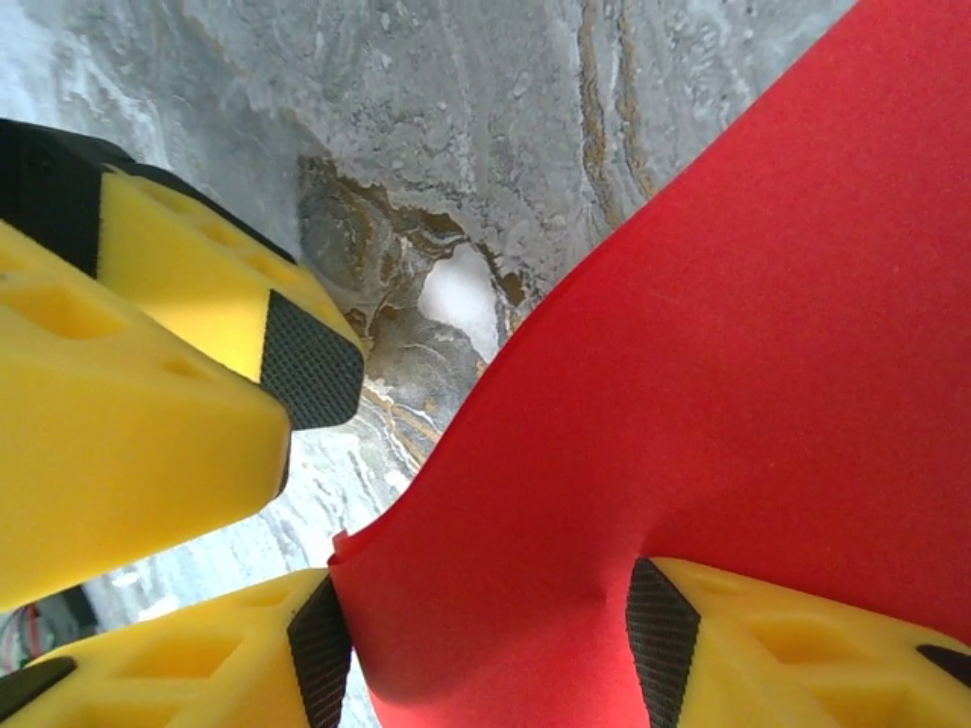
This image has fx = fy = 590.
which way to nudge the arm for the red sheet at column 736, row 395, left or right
The answer is right.
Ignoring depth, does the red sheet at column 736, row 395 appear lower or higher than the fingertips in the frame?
In the frame, the red sheet at column 736, row 395 appears higher than the fingertips.
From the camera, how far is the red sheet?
Approximately 7.7 cm.
